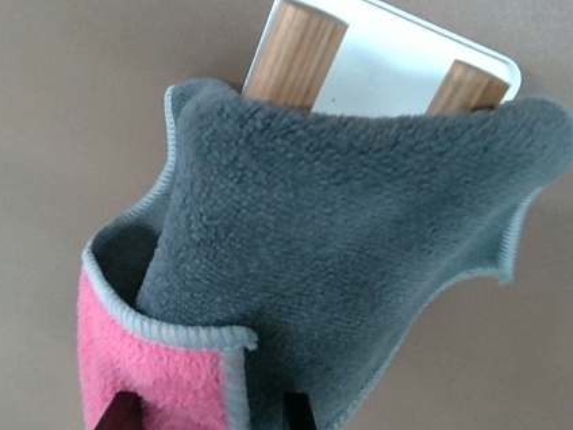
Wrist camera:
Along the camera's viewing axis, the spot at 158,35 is 24cm out.
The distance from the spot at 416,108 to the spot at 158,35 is 12cm.
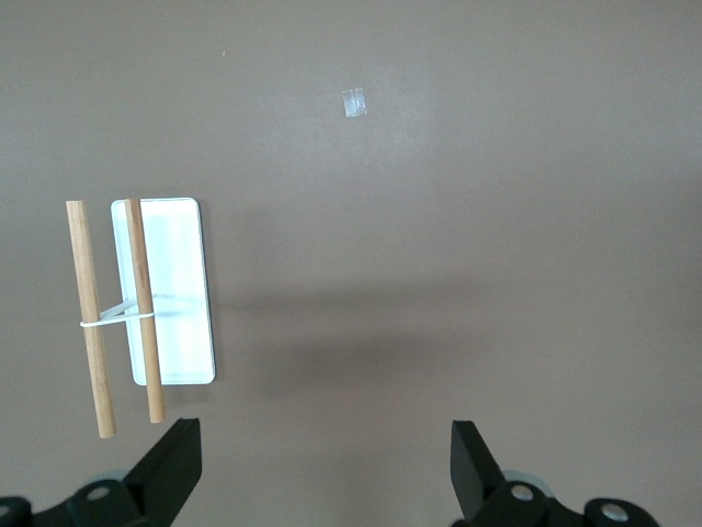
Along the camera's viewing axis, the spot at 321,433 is 57cm out.
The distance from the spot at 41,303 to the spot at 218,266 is 24cm.
